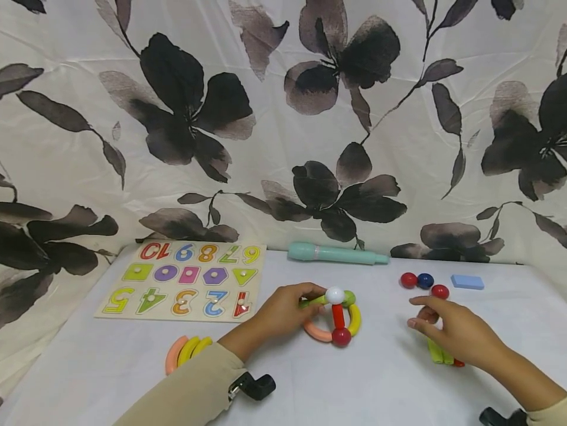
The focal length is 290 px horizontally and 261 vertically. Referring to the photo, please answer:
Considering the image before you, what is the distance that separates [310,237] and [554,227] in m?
0.486

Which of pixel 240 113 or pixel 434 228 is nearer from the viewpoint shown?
pixel 240 113

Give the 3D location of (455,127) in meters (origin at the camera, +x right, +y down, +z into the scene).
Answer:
(0.266, -0.146, 0.425)

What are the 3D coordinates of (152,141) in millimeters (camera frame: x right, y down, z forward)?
(-232, -141, 531)

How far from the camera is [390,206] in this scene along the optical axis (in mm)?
573

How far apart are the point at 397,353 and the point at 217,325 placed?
0.333m

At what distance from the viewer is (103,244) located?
0.665 metres

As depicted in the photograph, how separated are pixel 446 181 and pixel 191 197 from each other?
50.1cm

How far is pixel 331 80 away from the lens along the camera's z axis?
417mm

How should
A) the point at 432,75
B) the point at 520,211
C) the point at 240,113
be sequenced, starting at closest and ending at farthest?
the point at 432,75 → the point at 240,113 → the point at 520,211

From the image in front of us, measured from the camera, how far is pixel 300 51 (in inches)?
15.48

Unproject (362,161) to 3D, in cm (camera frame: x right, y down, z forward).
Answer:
(14.2, -10.3, 50.2)

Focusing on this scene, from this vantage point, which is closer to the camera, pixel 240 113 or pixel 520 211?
pixel 240 113

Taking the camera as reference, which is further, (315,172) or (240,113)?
(315,172)

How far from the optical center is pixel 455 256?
668 mm

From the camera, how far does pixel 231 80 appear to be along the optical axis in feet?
1.402

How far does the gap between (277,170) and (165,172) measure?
0.733 feet

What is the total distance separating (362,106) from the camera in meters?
0.426

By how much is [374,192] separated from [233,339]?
0.375 metres

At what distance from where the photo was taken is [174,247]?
2.328ft

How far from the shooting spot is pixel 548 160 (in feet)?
1.428

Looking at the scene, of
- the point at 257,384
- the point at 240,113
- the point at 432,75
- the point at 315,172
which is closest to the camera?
the point at 432,75

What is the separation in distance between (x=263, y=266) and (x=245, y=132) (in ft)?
1.093
